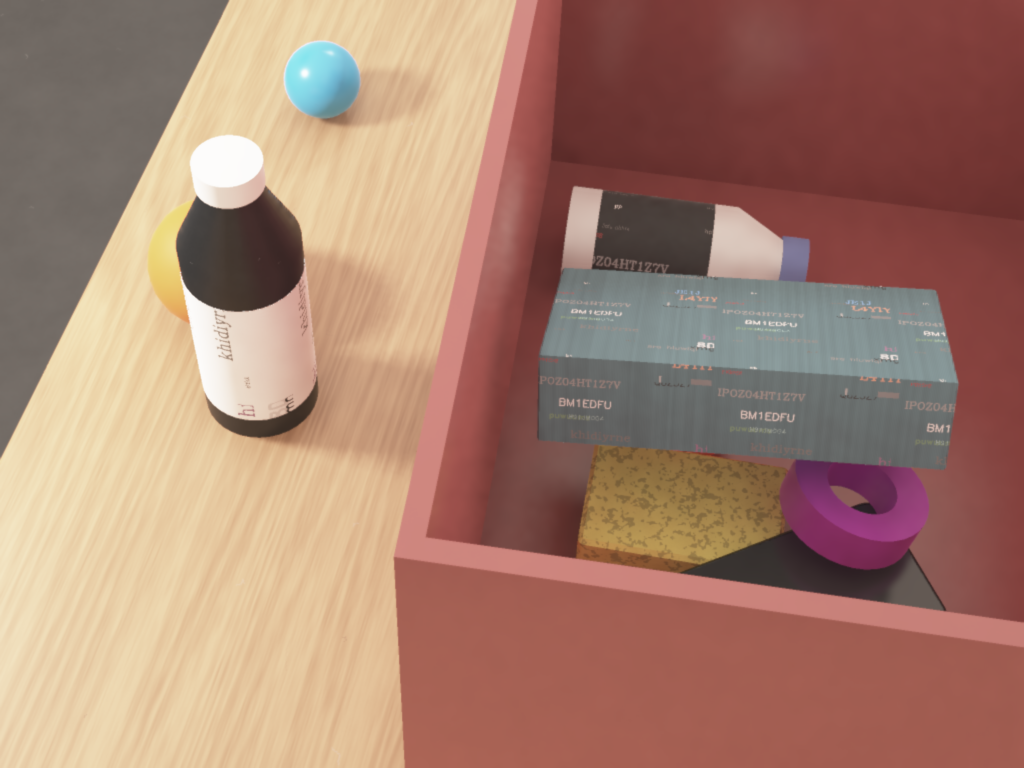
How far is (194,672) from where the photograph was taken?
0.716 meters

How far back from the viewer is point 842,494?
779mm

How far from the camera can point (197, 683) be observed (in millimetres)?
713

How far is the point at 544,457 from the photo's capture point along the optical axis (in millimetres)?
787

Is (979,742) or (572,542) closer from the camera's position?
(979,742)

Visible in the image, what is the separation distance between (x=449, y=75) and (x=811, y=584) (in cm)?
40.3

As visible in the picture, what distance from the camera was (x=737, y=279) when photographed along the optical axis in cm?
72.6

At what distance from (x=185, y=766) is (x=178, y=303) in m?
0.230

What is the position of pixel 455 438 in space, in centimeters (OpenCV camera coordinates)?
(-2.0, 1.9, 56.1)

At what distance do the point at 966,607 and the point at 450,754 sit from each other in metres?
0.270

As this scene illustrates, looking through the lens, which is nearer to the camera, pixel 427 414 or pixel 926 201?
pixel 427 414

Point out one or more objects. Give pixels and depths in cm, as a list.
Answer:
- sponge (675,507): 72.8 cm

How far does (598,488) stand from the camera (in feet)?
2.405

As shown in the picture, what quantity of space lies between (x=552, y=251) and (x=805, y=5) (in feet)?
0.598

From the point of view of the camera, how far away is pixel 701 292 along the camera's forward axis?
2.338ft

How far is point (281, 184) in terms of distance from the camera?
0.894 m

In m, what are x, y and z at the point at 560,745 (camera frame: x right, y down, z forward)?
(0.018, 0.132, 0.592)

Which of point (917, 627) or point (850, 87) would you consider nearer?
point (917, 627)
